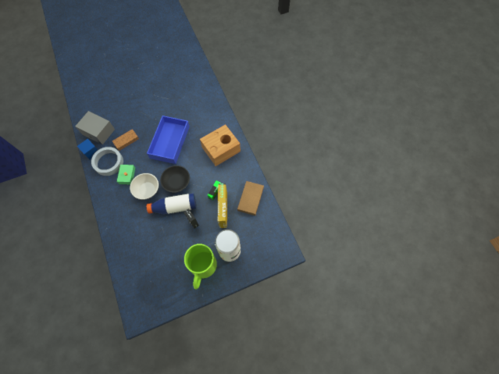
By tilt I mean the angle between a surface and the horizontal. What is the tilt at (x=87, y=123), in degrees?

0 deg.

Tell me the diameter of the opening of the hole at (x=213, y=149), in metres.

0.024 m.

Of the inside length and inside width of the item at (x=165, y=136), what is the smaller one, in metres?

0.087 m.

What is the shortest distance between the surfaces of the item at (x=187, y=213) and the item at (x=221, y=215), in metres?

0.064 m.

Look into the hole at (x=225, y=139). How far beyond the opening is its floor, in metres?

0.053 m.

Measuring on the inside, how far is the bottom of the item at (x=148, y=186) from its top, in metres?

0.028 m.

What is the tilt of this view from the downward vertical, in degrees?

23 deg.

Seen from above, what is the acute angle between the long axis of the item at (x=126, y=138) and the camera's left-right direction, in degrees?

37 deg.

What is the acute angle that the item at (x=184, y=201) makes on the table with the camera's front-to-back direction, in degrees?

80 deg.

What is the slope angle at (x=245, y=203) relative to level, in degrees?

0 deg.

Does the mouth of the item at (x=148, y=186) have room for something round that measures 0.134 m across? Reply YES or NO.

NO.

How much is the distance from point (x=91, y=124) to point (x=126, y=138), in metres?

0.122 m.

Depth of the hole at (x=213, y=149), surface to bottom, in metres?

0.004 m.

